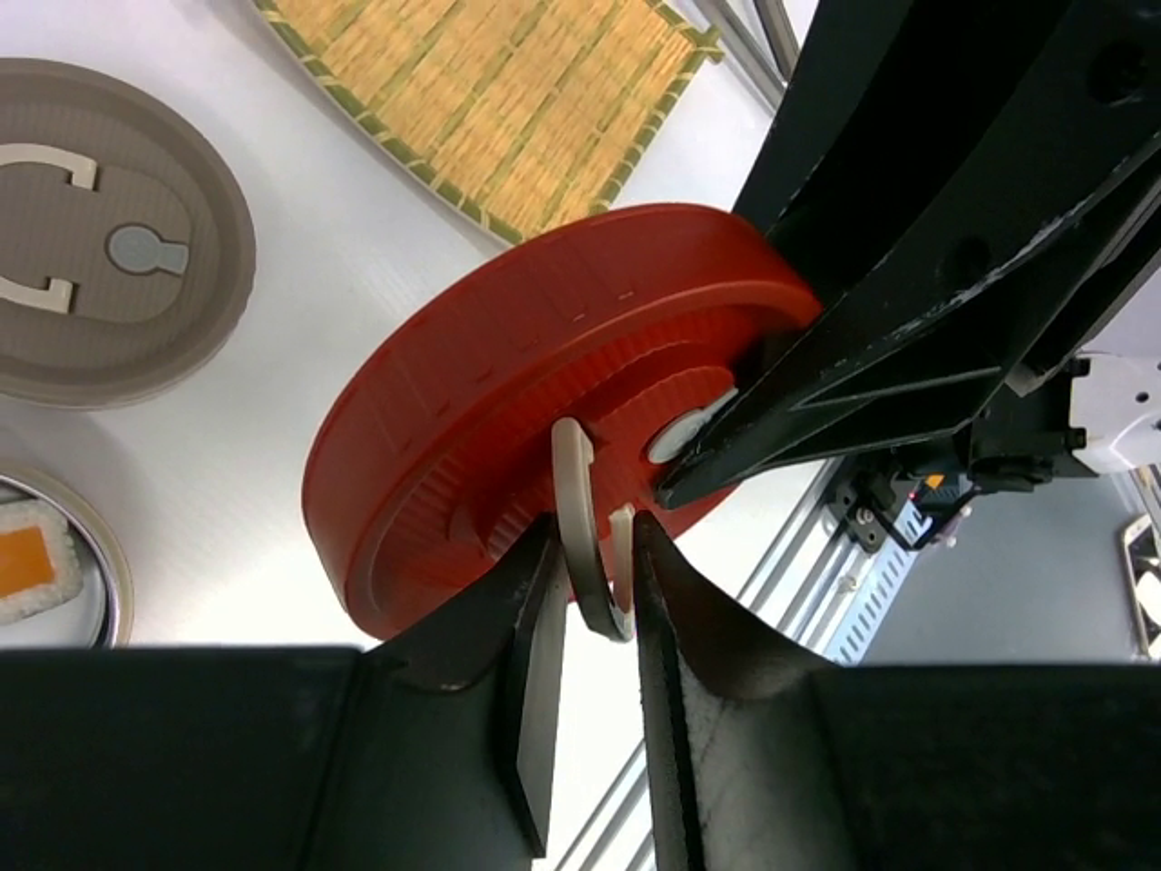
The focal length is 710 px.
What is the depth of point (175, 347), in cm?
25.5
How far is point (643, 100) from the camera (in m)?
0.443
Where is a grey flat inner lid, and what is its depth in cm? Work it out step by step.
Location: (109, 254)
Opposite edges: (126, 86), (126, 401)
Apparent size = 401 - 86 = 315 px
Real size ≈ 11.1 cm
Depth = focal length · real size / apparent size = 710 · 11.1 / 315 = 25.0 cm
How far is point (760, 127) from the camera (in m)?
0.514
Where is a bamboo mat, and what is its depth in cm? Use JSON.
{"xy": [490, 91], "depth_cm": 39.1}
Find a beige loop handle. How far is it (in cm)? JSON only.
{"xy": [572, 481], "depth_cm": 12.2}
